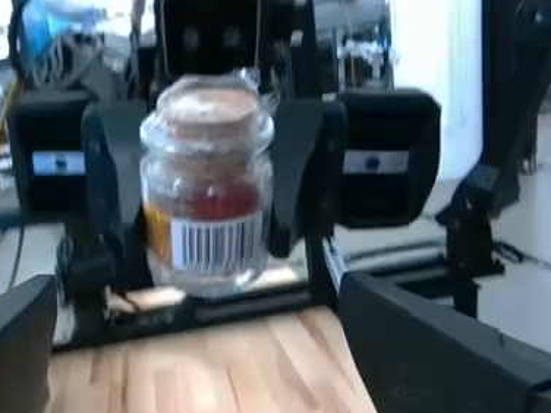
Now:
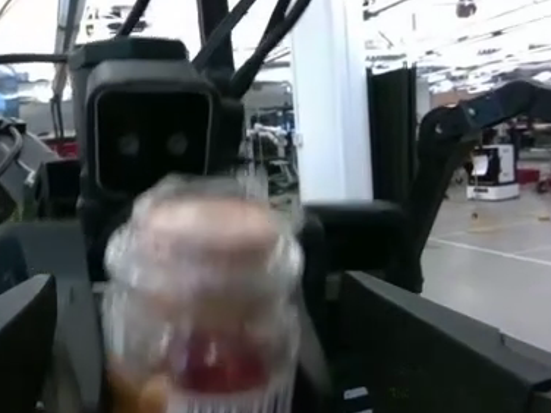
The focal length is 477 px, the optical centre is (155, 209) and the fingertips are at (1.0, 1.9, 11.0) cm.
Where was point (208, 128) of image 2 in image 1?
[258, 23]
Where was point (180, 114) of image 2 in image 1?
[233, 11]
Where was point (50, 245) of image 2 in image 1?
[123, 121]
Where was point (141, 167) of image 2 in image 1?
[201, 57]
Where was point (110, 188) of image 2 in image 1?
[175, 75]
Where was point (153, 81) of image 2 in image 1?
out of view
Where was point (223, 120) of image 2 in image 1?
[272, 16]
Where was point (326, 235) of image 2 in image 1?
[348, 118]
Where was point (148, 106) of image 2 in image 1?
[205, 4]
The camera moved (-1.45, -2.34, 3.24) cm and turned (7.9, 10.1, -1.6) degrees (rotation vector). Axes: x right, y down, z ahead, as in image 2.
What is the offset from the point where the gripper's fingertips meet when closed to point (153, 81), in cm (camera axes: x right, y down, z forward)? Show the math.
Same point in image 1: out of view, so can't triangulate
Depth ≈ 16.7 cm
Right of the camera = (x − centre x) × depth / focal length = (153 − 155) × 16.7 / 477 = -0.1 cm
Down from the camera = (y − centre y) × depth / focal length = (81 − 209) × 16.7 / 477 = -4.5 cm
Offset = (right, down, depth) − fingertips = (-0.1, -4.5, 16.7) − (1.0, 1.9, 11.0) = (-1.1, -6.4, 5.7) cm
Between the fingers? no
